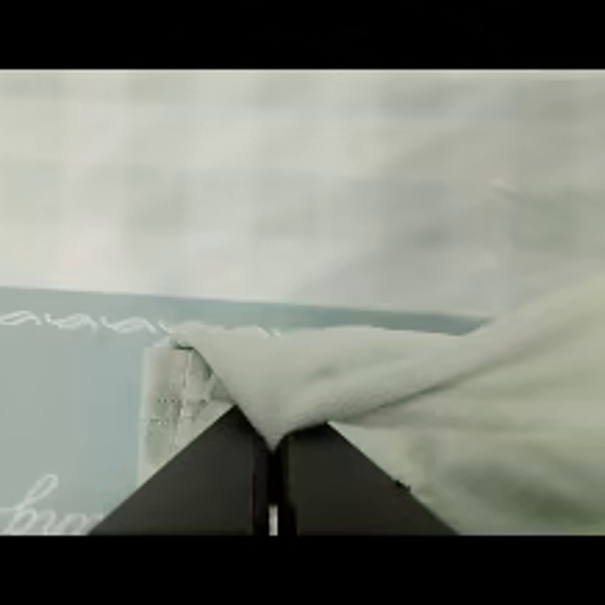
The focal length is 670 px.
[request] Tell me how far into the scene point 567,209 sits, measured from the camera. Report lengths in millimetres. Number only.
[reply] 402
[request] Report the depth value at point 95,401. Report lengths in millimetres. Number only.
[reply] 390
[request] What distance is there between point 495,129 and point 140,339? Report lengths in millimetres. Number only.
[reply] 247
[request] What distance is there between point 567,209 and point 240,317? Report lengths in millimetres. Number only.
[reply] 205
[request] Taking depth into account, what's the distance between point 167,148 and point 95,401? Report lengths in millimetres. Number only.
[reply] 157
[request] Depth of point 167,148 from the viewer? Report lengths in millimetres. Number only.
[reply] 401
